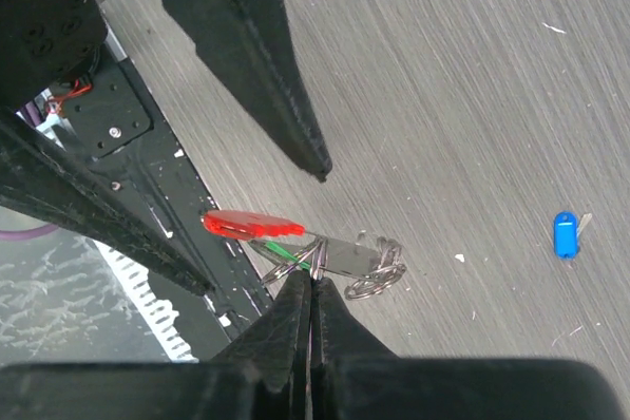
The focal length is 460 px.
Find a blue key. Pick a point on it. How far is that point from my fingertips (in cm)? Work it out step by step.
Where the fingertips would meet: pixel (311, 283), depth ≈ 14.9 cm
Blue key: pixel (567, 222), depth ≈ 46.5 cm
Ahead = object depth − fingertip depth = 46.5 − 14.9 = 31.6 cm
Right of the fingertips ≈ 25.6 cm
Down from the fingertips ≈ -2.4 cm
Total distance = √(ahead² + right² + down²) = √(31.6² + 25.6² + (-2.4)²) = 40.7 cm
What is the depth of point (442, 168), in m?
0.458
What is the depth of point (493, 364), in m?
0.035
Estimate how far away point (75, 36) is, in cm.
12.7
